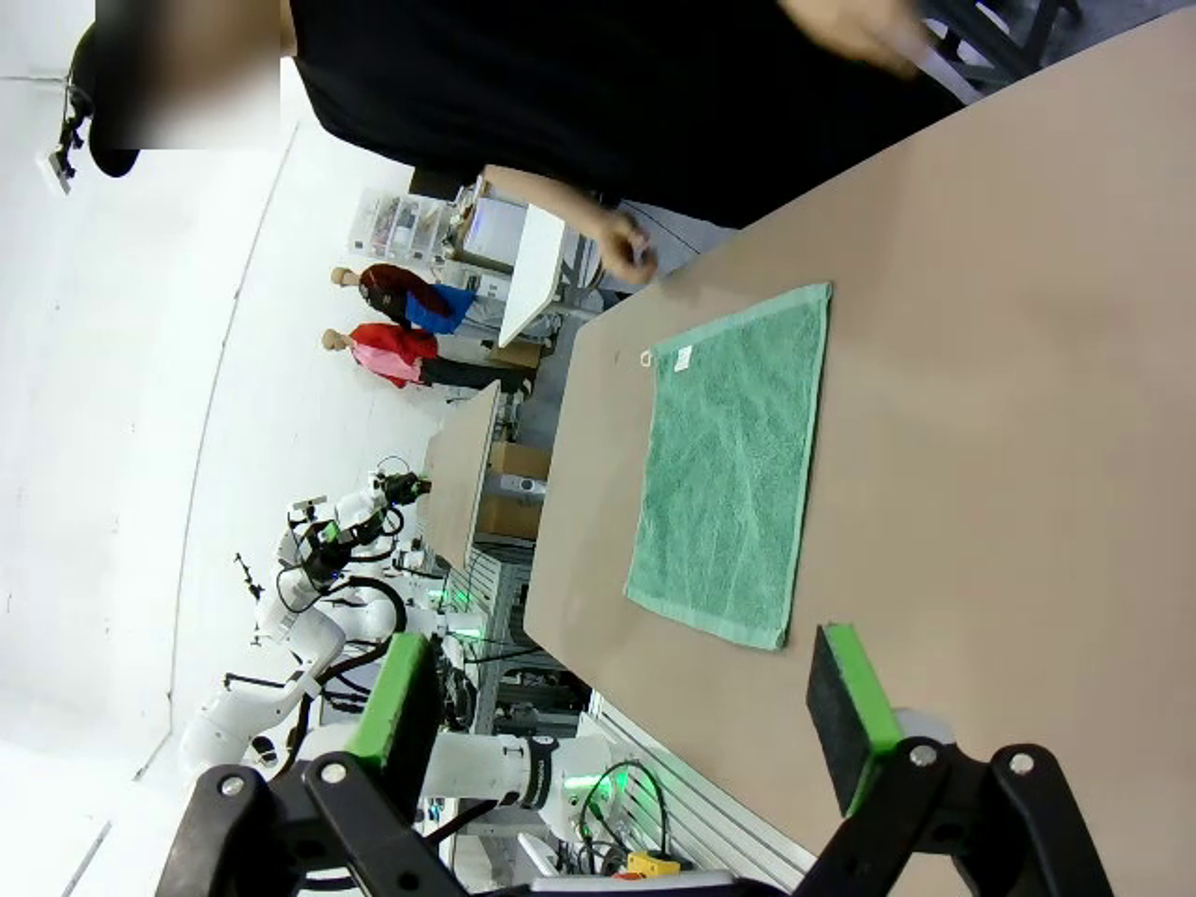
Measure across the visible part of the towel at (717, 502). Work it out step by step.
Physical size ≈ 34.8 cm
Endpoints: (701, 631), (742, 312)
Apparent size = sqrt((742 - 701)^2 + (631 - 312)^2) = 322 px
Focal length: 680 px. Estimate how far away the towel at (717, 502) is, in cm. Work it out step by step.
Depth = focal length * physical size / apparent size = 680 * 34.8 / 322 = 73.5 cm
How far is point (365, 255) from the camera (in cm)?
478.3
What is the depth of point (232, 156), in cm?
433.5
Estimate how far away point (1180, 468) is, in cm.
26.6
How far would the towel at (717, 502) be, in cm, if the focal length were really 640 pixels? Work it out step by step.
Depth = focal length * physical size / apparent size = 640 * 34.8 / 322 = 69.2 cm
